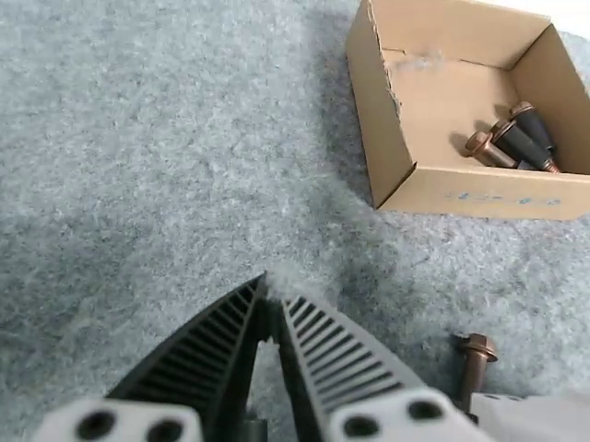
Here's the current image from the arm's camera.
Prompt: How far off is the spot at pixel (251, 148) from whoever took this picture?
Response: 25.4 centimeters

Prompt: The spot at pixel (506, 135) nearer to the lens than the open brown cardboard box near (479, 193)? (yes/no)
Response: no

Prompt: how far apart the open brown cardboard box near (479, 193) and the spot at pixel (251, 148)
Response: 13.7 centimeters

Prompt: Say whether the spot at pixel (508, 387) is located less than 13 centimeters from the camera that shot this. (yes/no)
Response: no

